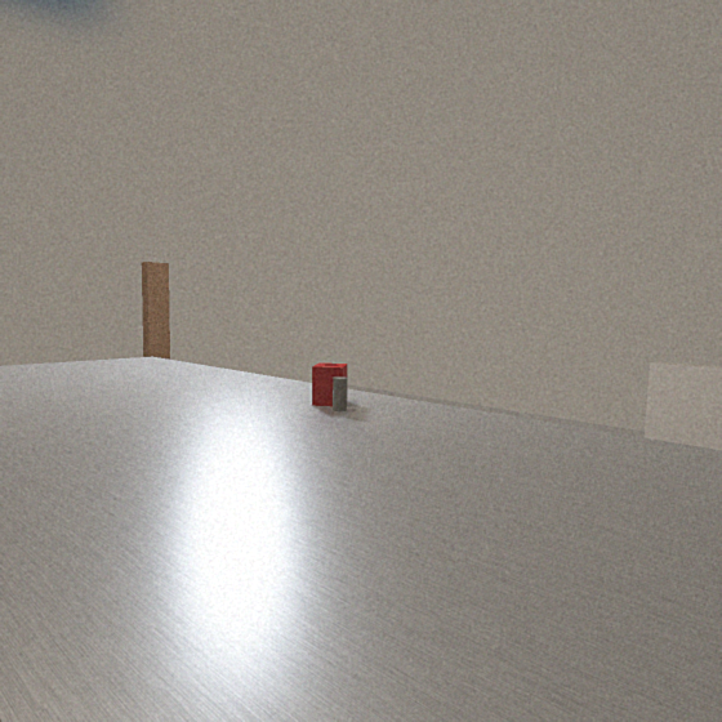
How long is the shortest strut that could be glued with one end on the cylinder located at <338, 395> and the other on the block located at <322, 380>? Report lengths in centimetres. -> 1.8 centimeters
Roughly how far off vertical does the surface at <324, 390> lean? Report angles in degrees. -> 0 degrees
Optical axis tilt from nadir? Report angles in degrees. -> 84 degrees
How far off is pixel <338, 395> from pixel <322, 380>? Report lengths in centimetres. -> 6.0 centimeters
